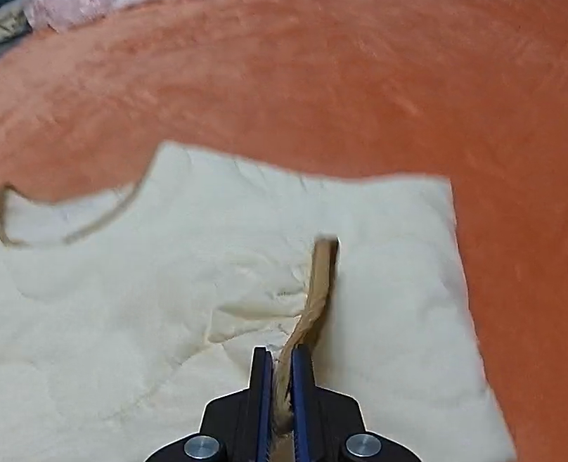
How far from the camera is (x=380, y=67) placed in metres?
0.498

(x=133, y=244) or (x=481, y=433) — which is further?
(x=133, y=244)

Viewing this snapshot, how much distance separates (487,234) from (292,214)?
0.137 meters

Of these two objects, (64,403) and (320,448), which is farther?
(64,403)

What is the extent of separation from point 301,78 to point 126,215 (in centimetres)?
28.6

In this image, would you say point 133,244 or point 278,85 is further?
point 278,85

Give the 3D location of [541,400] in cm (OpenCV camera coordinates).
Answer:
(13.6, 8.7, 18.8)

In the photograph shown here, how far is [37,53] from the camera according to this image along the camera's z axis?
88.5 cm

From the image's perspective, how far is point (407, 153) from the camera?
14.14 inches

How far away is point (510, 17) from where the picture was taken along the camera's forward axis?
65.6 cm

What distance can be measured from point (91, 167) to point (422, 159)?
0.323 m

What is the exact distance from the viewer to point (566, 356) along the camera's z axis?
0.203 meters

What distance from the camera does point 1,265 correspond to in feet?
0.975

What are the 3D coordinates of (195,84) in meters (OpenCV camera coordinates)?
(-0.112, -0.189, 0.530)

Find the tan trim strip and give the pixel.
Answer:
(320, 281)

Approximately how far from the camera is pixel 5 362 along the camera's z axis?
0.227 metres

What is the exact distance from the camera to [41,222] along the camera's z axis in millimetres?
335

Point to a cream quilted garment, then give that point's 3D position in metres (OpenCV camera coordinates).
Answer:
(84, 323), at (-0.122, 0.055, 0.243)

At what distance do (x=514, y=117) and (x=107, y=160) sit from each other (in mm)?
420

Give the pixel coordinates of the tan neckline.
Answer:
(49,218)
